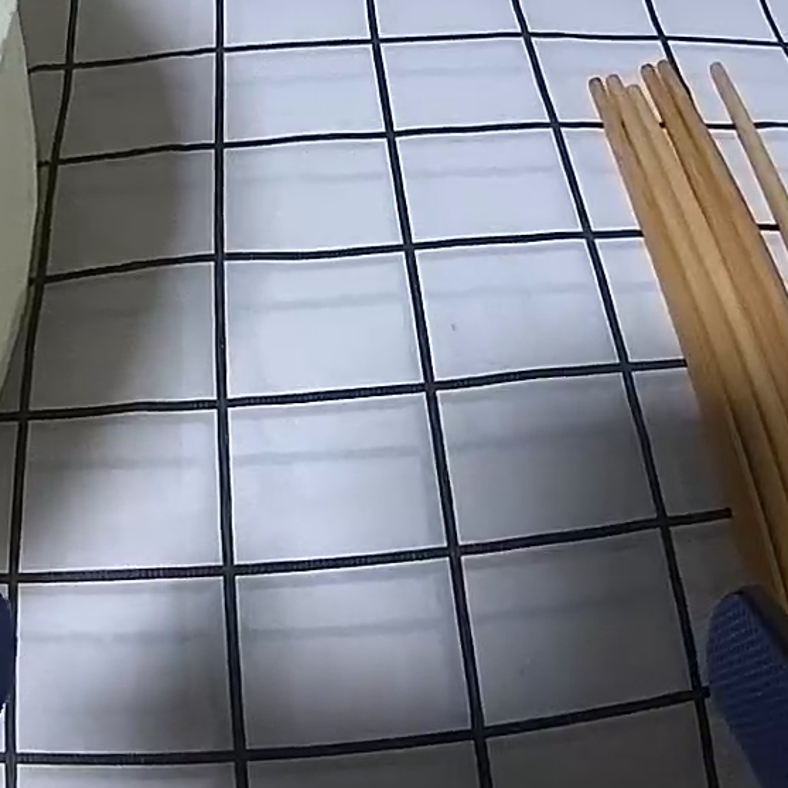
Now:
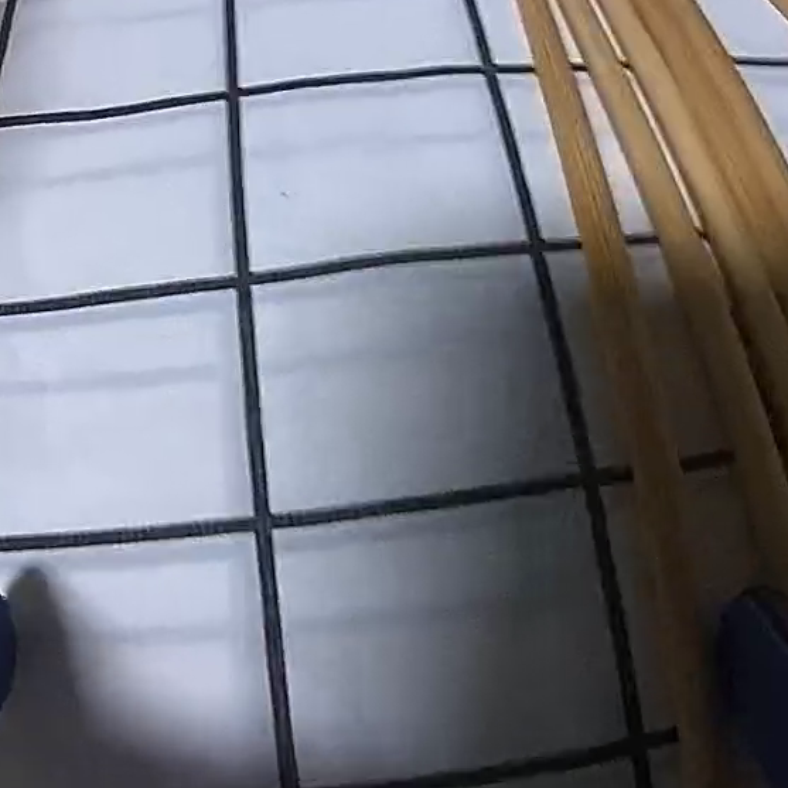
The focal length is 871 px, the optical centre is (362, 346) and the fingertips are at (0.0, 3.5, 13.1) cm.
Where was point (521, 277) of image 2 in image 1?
[615, 387]
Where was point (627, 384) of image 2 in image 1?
[687, 460]
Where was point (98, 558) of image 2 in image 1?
[338, 575]
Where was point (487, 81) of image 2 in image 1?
[588, 244]
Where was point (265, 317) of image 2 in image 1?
[447, 413]
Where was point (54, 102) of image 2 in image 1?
[269, 243]
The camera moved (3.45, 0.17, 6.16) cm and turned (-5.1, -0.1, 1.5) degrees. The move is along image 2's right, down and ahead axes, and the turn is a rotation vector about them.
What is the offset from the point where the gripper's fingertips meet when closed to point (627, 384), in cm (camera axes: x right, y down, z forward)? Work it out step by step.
Match in image 1: (687, 460)
Lens distortion: too large to triangulate
Depth by eye ≈ 12.7 cm
Right of the camera = (x − centre x) × depth / focal length = (627 − 362) × 12.7 / 871 = 3.9 cm
Down from the camera = (y − centre y) × depth / focal length = (384 − 346) × 12.7 / 871 = 0.6 cm
Offset = (right, down, depth) − fingertips = (3.9, 0.6, 12.7) − (0.0, 3.5, 13.1) = (3.9, -2.9, -0.4) cm
Between the fingers? no
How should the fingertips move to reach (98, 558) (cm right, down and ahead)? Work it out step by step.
Match in image 1: (338, 575)
Lens distortion: significant, but it mostly cancels in the depth
With the camera's turn undone = (338, 575) rotated by (5.1, 0.1, -1.5) degrees = (345, 494)
Parallax in x = 345 − 98 = 247 px
Pixels from centre = 345 − 362 = -17 px
Depth = (focal length × move right − pixels from centre × move ahead) / parallax = (871 × 3.45 − (-17) × 6.16) / 247 = (3004.95 − (-104.72)) / 247 = 3109.67 / 247 = 12.6 cm
Right of the camera ≈ -4.0 cm
Down from the camera ≈ 3.2 cm
Offset = (right, down, depth) − fingertips = (-4.0, 3.2, 12.6) − (0.0, 3.5, 13.1) = (-4.0, -0.3, -0.5) cm
Between the fingers? maybe
